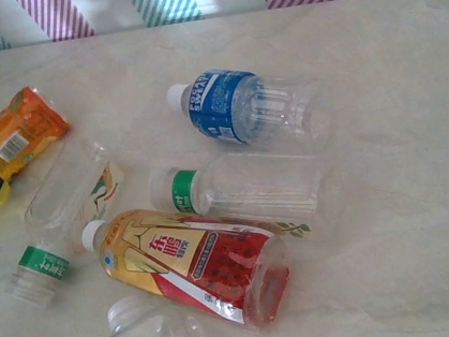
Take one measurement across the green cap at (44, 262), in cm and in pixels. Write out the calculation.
Physical span ~ 4.0 cm
Opposite edges: (23, 254), (66, 271)
Apparent span = sqrt((66 - 23)**2 + (271 - 254)**2) = 46 px
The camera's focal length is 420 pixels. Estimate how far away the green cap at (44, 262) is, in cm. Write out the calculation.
Depth = focal length * physical span / apparent span = 420 * 4.0 / 46 = 36.5 cm
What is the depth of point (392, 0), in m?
0.43
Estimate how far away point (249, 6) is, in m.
0.50
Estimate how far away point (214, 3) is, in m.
0.51
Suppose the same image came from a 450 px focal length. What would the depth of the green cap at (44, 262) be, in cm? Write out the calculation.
Depth = focal length * physical span / apparent span = 450 * 4.0 / 46 = 39.1 cm
